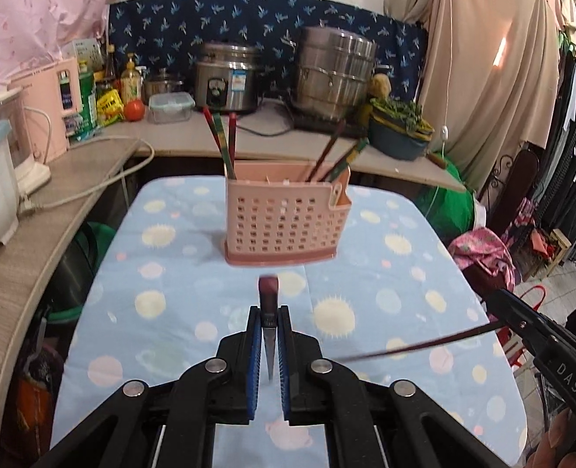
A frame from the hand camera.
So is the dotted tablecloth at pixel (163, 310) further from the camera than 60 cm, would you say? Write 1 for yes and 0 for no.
0

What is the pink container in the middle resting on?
It is resting on a table covered with a light blue cloth with pale dots.

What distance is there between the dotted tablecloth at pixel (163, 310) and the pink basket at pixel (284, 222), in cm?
approximately 20.6 cm

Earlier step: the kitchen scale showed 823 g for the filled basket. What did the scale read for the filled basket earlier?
823 g

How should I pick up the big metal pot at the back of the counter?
Check that it isn't hot first, then lift it with both hands and keep it level in case it's full.

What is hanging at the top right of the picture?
A beige curtain

